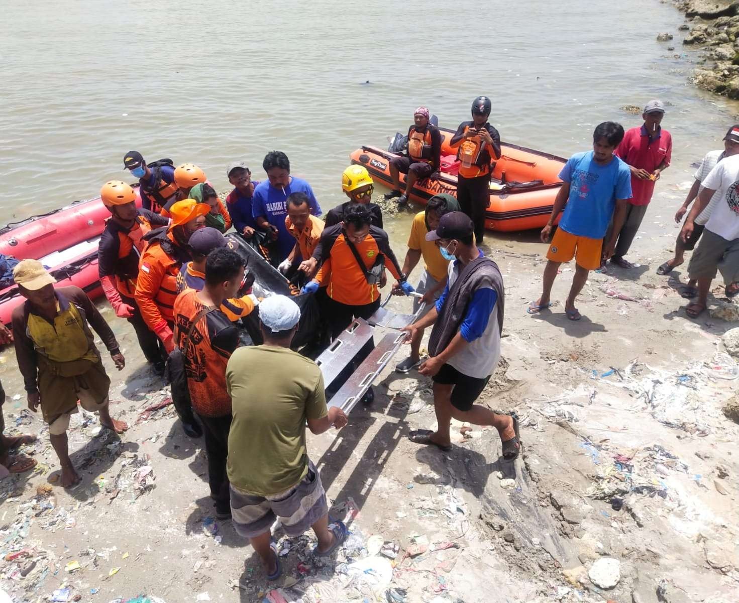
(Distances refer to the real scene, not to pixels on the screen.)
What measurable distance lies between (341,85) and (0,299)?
1419 centimetres

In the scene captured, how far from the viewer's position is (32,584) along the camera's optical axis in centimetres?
321

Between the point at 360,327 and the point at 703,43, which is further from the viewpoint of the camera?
the point at 703,43

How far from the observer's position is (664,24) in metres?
30.0

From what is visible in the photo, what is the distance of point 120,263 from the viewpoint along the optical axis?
4652mm

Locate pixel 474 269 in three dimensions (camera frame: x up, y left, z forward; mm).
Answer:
(196, -640, 3057)

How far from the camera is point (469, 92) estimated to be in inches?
672

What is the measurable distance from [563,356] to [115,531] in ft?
13.3

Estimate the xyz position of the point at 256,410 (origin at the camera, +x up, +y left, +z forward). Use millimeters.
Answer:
(-528, 544, 2438)

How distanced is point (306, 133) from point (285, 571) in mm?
12081

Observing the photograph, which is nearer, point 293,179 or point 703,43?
point 293,179

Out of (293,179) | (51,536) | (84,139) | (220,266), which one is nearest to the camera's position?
(220,266)

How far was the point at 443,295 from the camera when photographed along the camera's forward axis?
3.57 metres

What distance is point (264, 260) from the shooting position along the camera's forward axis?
189 inches

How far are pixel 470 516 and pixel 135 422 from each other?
313cm

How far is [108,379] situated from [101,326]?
0.48m

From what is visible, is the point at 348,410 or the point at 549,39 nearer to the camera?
the point at 348,410

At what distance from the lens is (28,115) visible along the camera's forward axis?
14469 mm

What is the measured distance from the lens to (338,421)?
2877mm

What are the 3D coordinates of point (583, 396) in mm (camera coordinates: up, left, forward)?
(-800, -1803, 4258)

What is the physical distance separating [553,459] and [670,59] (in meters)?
24.7

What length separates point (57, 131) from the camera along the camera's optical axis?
13336 millimetres

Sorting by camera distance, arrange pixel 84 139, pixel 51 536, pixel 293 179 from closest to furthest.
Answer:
pixel 51 536
pixel 293 179
pixel 84 139
